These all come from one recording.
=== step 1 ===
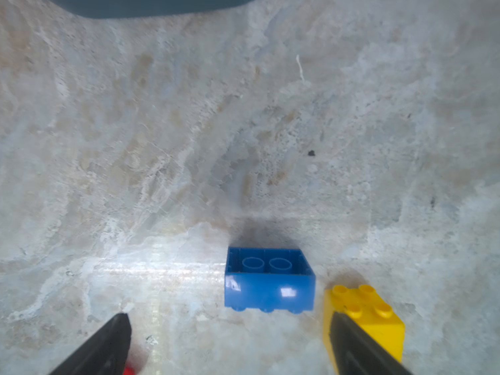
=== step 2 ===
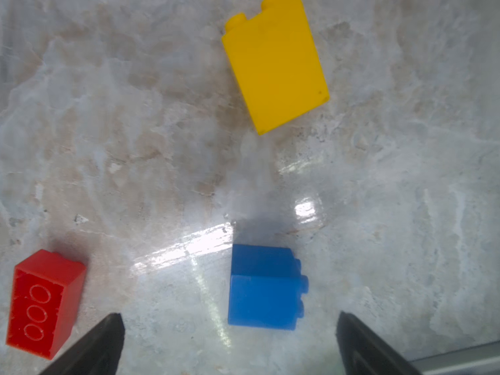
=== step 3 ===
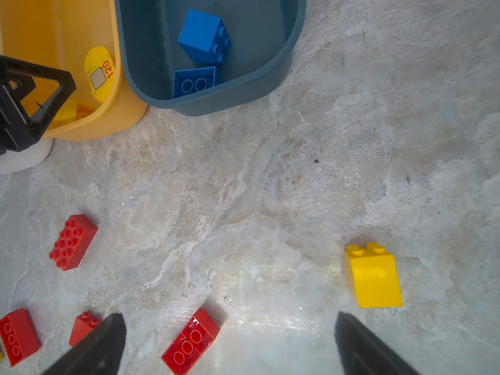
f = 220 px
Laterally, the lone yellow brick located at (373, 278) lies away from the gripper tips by 0.117 m to the right.
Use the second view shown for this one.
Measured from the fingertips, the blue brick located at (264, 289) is 0.031 m away.
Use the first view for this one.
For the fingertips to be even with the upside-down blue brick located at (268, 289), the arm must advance 0.024 m.
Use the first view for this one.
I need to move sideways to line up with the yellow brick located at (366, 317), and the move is 0.077 m to the right.
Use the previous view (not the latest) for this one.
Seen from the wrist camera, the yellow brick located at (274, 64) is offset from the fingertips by 0.019 m to the right.
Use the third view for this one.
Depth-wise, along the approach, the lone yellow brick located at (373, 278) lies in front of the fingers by 0.070 m.
